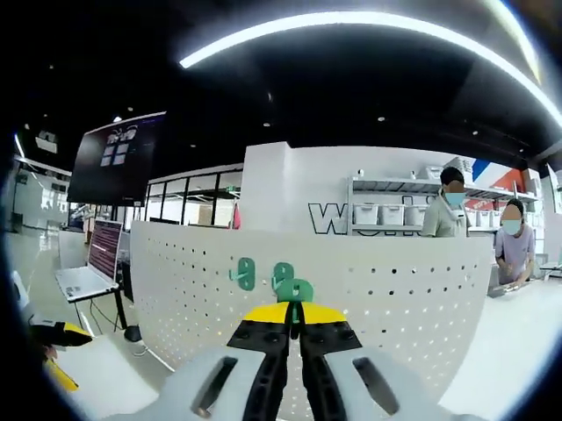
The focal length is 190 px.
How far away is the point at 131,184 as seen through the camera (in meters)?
0.44

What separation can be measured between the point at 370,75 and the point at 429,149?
169.7 centimetres

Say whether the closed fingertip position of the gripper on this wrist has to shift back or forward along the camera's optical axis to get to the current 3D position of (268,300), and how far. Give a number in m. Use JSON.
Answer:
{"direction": "forward", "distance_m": 0.089}

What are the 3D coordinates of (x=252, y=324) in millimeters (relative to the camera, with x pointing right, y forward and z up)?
(-19, 80, -54)

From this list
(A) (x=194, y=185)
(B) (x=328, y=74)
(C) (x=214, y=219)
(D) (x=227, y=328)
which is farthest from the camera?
(A) (x=194, y=185)

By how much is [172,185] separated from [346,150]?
4.51 metres

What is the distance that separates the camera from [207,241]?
0.25 meters

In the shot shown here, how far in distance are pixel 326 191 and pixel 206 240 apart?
2534mm

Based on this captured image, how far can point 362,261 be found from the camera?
192 mm

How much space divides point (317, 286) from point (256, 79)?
2.36 meters

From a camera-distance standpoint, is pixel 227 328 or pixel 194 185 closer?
pixel 227 328

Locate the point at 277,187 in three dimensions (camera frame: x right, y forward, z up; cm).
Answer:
(-18.9, 270.6, 41.4)

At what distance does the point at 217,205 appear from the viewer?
387.4cm

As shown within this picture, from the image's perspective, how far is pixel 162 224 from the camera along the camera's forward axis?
291mm

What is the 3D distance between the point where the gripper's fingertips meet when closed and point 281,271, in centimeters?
9.2

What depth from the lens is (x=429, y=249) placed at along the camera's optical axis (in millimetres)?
169

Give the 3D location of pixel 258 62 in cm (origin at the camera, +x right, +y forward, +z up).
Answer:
(-34.6, 151.8, 169.0)

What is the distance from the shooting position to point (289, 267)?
214 mm

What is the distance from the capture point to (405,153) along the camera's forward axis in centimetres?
236.4

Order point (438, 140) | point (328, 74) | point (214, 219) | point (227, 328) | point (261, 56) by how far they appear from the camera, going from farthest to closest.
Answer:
point (214, 219)
point (438, 140)
point (328, 74)
point (261, 56)
point (227, 328)

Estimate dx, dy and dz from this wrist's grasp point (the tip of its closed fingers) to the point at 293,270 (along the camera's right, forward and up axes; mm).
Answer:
(-7, 84, -9)

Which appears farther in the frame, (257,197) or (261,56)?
(257,197)

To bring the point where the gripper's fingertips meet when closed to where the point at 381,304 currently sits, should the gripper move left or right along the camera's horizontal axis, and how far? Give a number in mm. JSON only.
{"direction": "right", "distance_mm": 94}

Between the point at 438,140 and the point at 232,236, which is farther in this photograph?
the point at 438,140

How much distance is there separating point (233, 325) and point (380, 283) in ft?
0.68

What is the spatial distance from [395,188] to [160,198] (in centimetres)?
569.5

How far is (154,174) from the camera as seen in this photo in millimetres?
4283
